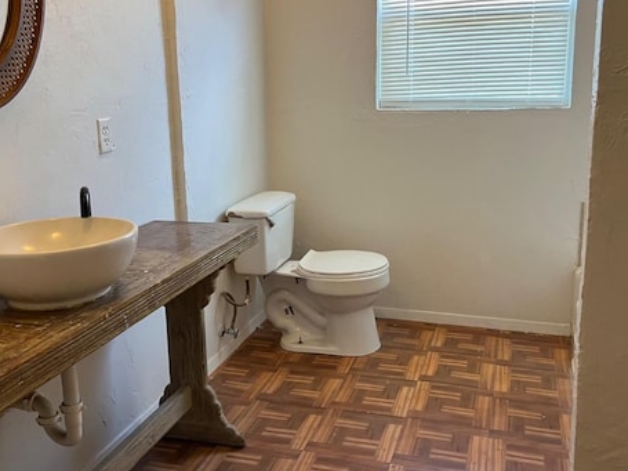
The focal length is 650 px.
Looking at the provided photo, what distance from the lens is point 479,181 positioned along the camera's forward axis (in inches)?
121

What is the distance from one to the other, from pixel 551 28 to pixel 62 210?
2.20 m

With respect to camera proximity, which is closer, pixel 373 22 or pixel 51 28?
pixel 51 28

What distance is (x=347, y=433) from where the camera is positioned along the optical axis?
7.70 feet

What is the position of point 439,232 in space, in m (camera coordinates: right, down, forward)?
(0.62, -0.01, 3.19)

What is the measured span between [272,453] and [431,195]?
149 centimetres

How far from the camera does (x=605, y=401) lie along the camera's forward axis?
1.27m

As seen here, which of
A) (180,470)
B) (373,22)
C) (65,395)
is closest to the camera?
(65,395)

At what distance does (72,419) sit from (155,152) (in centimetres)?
101

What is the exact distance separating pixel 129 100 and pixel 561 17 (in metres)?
1.91

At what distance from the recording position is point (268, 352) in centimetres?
304

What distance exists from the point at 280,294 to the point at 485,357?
984 millimetres

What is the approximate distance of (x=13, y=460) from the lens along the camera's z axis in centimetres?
178

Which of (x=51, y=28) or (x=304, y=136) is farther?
(x=304, y=136)

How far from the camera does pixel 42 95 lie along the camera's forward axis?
1.78 meters

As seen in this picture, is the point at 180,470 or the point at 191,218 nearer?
the point at 180,470

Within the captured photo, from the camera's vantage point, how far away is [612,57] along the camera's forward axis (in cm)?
112

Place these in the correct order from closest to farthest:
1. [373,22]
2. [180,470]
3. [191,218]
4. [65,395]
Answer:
[65,395]
[180,470]
[191,218]
[373,22]

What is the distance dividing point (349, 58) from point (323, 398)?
1.59 metres

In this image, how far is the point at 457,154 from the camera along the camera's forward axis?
3.06 meters

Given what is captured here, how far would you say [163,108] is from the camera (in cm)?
237

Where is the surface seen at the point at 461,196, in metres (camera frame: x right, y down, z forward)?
(0.71, -0.19, 3.11)

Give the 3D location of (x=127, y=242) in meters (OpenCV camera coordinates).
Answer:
(-0.42, 0.01, 1.46)
